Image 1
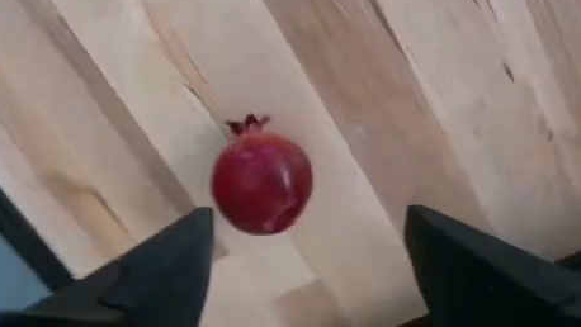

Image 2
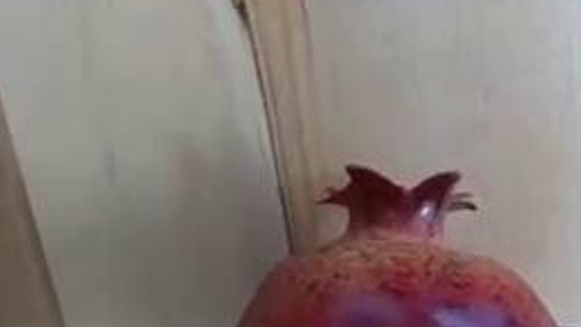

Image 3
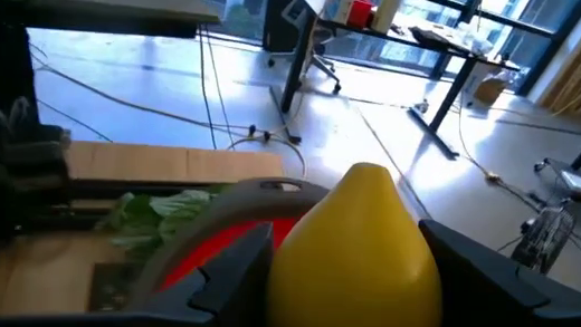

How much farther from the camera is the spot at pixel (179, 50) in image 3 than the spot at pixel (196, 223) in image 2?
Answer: 2952 mm
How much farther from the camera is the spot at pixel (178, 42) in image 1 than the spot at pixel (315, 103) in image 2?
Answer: 89 mm
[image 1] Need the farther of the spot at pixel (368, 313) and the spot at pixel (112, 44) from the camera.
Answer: The spot at pixel (368, 313)
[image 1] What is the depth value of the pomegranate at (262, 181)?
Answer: 177 mm
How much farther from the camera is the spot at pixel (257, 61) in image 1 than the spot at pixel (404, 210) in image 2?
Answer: 105 mm
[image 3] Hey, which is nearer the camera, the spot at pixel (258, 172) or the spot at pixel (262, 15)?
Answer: The spot at pixel (258, 172)
